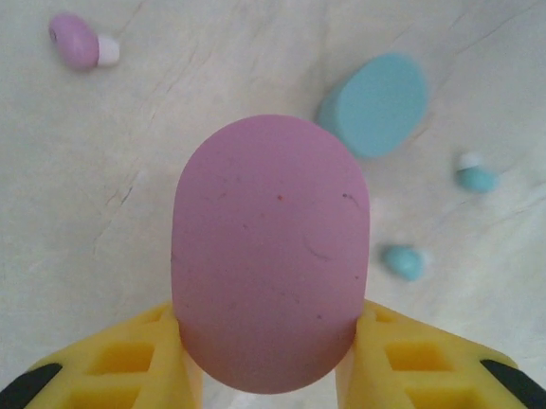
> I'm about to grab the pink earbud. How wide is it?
1.7 cm
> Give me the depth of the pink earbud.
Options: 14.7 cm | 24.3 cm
14.7 cm
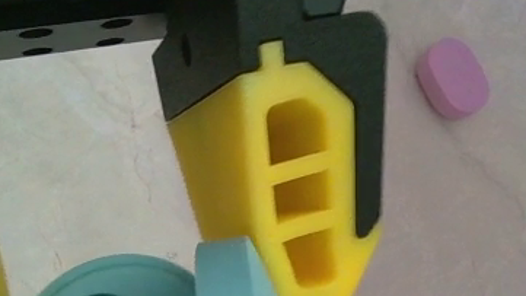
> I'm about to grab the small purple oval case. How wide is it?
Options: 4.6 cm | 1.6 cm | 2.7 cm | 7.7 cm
4.6 cm
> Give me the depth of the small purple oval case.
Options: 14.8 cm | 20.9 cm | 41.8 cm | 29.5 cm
41.8 cm
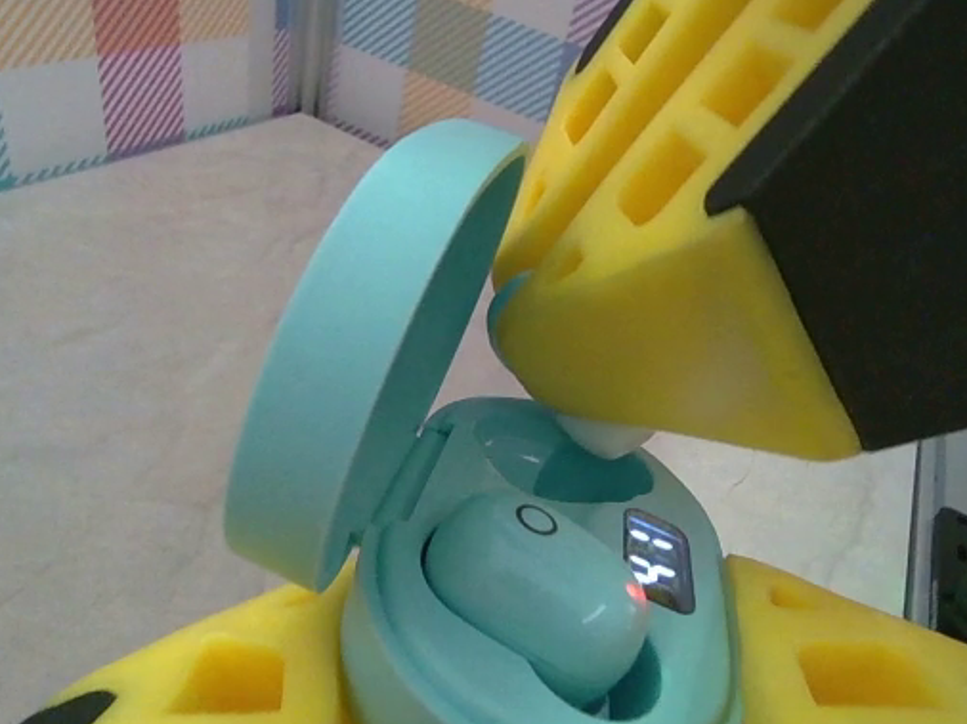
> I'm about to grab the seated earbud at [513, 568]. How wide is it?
1.2 cm
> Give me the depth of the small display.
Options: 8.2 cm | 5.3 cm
8.2 cm
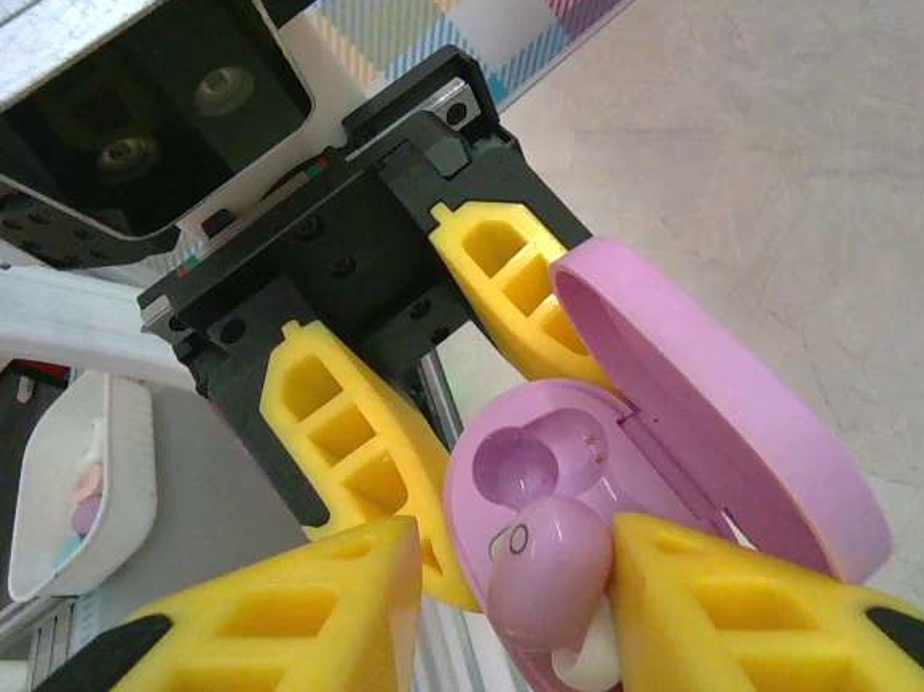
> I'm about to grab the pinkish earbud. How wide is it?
1.5 cm
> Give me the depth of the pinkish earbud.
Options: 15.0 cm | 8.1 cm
8.1 cm
